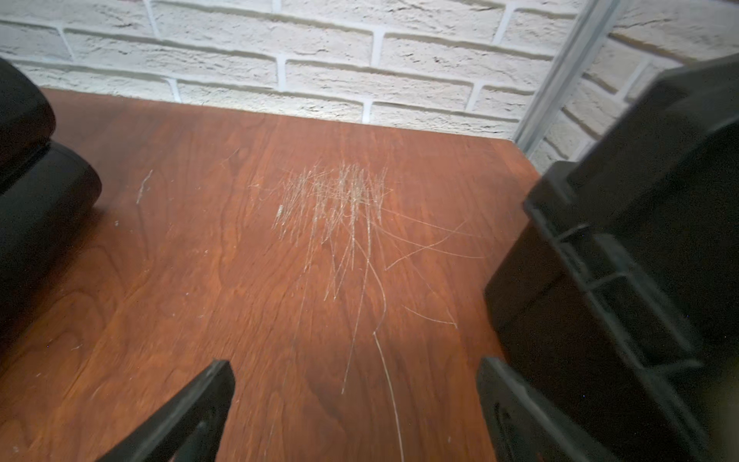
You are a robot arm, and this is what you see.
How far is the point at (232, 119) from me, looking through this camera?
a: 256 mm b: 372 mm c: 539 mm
b
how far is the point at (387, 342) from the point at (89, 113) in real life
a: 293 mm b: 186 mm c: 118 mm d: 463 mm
d
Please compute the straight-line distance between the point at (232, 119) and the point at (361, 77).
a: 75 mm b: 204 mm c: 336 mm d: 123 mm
b
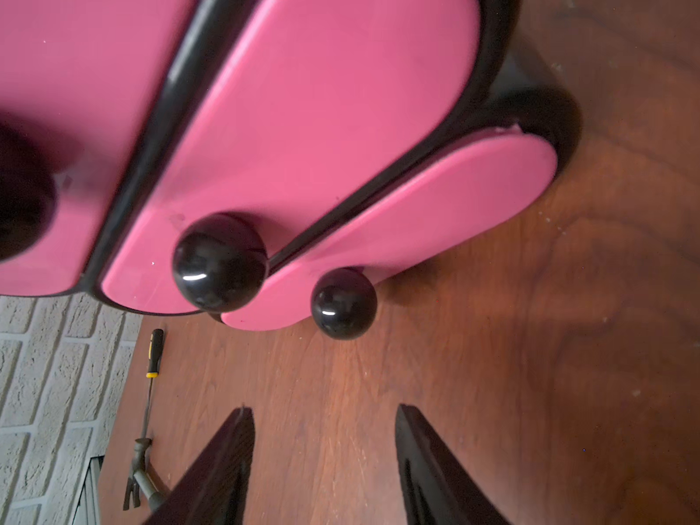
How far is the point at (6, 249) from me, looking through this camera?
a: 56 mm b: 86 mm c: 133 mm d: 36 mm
a
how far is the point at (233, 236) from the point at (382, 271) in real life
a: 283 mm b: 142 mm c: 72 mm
c
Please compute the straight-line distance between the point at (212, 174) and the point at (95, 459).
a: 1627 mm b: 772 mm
b
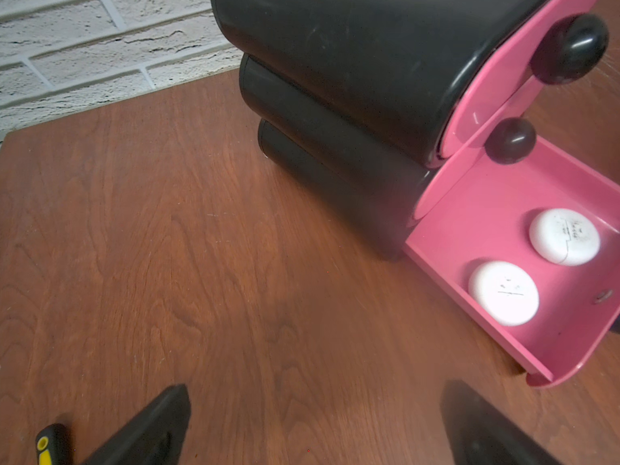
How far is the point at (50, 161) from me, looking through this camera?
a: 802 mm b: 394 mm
b
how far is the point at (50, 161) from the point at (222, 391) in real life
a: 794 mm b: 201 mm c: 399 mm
c
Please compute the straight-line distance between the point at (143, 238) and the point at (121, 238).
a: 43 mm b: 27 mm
b
